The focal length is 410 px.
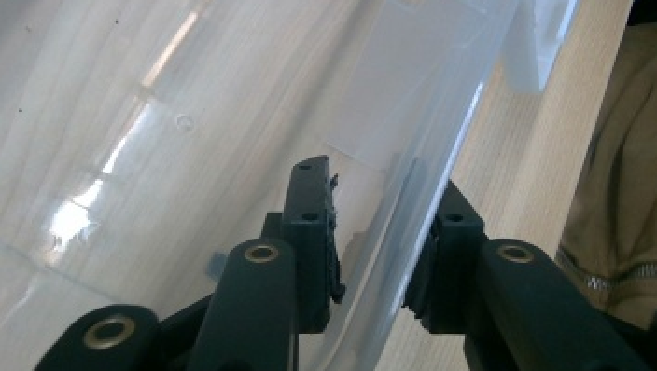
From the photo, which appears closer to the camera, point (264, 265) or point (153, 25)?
point (264, 265)

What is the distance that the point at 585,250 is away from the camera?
0.652ft

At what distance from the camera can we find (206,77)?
17.2cm

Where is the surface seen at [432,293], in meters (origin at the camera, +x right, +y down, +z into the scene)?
(0.022, 0.023, 0.086)

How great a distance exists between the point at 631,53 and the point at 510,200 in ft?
0.53

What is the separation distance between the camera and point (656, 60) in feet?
0.79

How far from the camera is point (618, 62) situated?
256 mm

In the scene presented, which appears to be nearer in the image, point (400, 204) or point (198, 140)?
point (400, 204)

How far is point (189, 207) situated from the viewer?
0.526 feet

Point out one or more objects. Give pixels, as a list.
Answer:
- box wall (372, 261)

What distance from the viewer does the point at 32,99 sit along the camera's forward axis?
160 mm

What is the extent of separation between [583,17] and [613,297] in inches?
5.68

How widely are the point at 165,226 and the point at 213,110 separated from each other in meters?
0.05

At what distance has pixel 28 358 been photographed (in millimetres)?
141

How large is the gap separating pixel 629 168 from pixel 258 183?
7.41 inches

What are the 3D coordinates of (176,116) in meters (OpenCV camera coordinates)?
(-0.062, -0.028, 0.167)

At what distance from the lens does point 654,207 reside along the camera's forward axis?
177 millimetres

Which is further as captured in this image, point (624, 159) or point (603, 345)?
point (624, 159)
